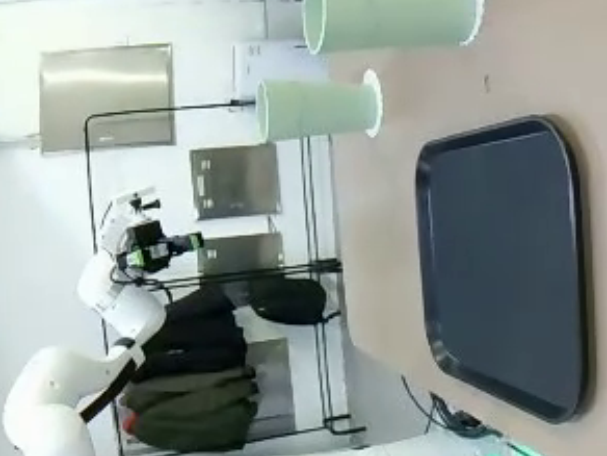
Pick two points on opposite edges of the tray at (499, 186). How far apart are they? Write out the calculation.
True size: about 26.5 cm
Edges: (492, 126), (514, 404)
Size in pixels = sqrt((514 - 492)^2 + (404 - 126)^2) = 279 px
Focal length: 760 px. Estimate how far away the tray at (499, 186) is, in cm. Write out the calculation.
Distance = focal length * true size / size in pixels = 760 * 26.5 / 279 = 72.2 cm
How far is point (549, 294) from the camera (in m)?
0.649
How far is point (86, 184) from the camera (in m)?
4.197
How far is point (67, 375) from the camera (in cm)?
113.7
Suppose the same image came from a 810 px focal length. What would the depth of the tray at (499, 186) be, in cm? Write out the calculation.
Distance = focal length * true size / size in pixels = 810 * 26.5 / 279 = 76.9 cm
